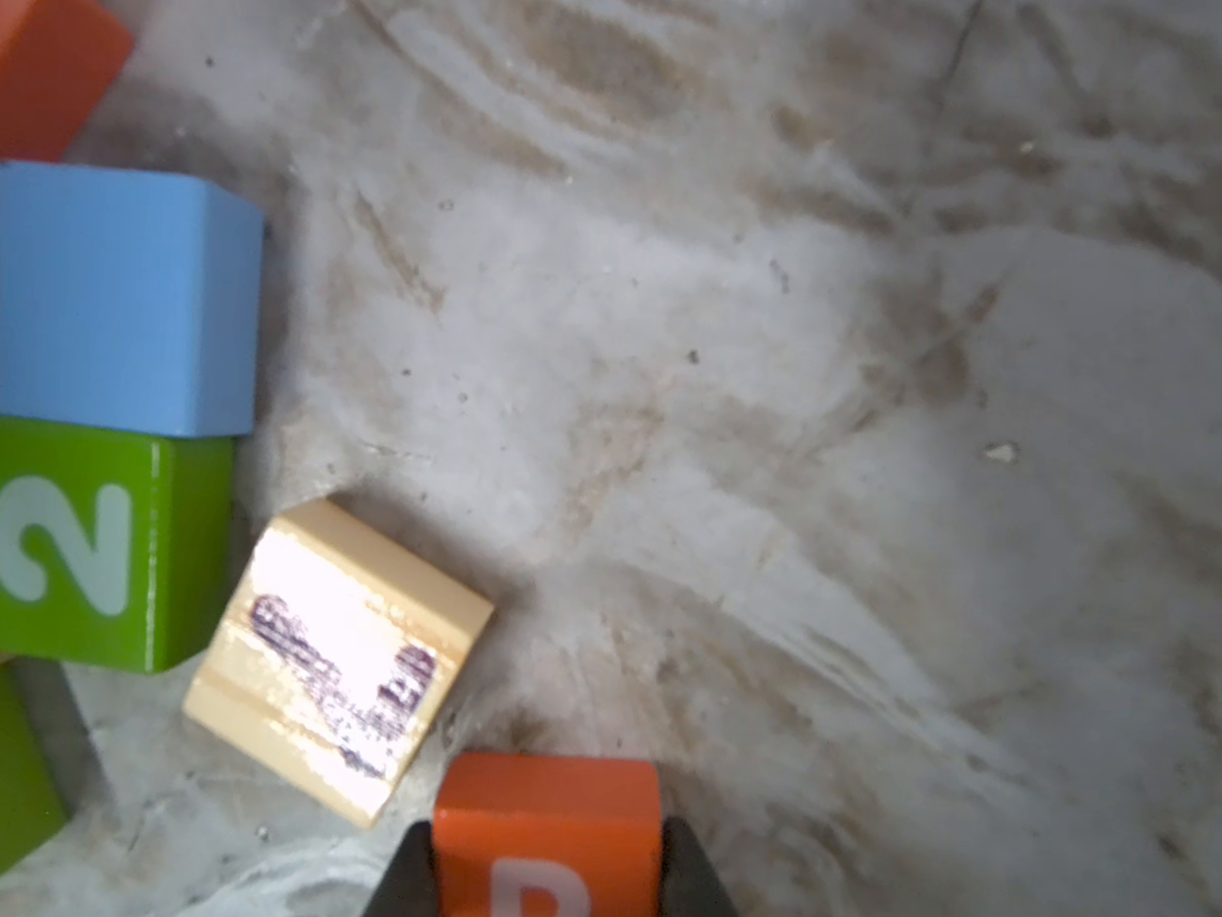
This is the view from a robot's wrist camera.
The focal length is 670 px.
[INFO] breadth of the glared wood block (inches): 1.2
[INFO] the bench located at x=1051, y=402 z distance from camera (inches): 3.4
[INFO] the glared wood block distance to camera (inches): 3.3
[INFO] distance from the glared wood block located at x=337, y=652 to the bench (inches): 3.8
